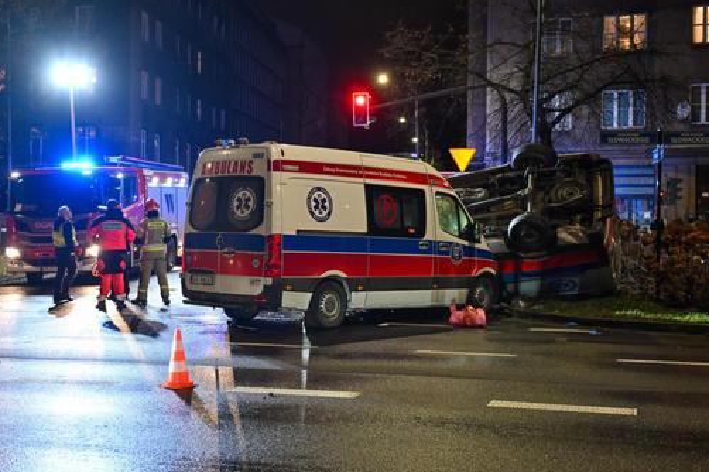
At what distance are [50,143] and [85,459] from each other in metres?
43.2

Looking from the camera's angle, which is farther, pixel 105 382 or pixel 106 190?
pixel 106 190

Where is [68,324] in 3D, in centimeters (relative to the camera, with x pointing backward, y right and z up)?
(-1324, -434, -134)

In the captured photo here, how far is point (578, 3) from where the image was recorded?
36386 mm

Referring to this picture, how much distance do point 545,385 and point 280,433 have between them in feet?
10.8

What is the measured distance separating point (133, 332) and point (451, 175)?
9111 mm

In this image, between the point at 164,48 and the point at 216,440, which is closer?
the point at 216,440

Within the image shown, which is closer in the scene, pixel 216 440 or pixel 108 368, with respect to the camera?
pixel 216 440

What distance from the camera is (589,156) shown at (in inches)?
720

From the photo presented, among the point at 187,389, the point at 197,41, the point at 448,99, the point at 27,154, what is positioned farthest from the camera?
the point at 197,41

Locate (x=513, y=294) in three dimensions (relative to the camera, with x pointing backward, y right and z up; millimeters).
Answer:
(-16483, 2924, -1079)

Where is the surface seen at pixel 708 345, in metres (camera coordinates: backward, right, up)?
(-12.41, 4.85, -1.50)

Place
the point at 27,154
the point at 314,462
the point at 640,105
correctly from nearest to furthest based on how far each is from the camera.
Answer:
the point at 314,462 → the point at 640,105 → the point at 27,154

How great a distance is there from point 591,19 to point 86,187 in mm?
21291

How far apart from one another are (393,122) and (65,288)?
19.1 meters

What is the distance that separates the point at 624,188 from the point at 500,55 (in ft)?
25.1

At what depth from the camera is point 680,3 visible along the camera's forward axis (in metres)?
35.4

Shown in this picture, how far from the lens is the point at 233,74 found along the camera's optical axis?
75.1 m

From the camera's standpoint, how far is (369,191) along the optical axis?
13288 mm

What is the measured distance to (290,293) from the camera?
39.6 feet

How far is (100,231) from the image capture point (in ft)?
50.6

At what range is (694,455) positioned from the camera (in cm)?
639

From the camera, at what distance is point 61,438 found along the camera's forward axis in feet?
21.3
